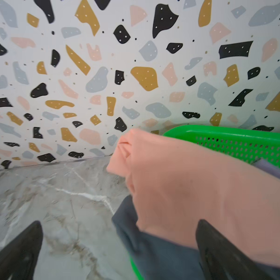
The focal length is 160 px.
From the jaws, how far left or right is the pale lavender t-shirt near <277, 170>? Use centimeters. Close to 26.5 cm to the right.
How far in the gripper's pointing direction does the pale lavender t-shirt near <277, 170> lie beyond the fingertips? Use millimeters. Still 147 mm.
